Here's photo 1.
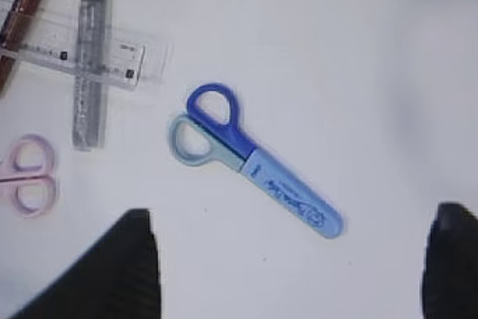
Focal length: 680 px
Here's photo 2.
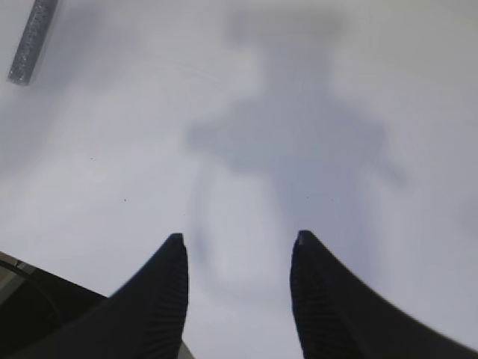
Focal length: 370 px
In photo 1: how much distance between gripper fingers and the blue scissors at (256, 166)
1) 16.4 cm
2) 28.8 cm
2) 28.8 cm

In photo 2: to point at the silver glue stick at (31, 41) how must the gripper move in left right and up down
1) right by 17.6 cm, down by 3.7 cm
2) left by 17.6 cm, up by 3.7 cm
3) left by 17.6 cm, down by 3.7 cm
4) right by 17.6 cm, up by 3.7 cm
2) left by 17.6 cm, up by 3.7 cm

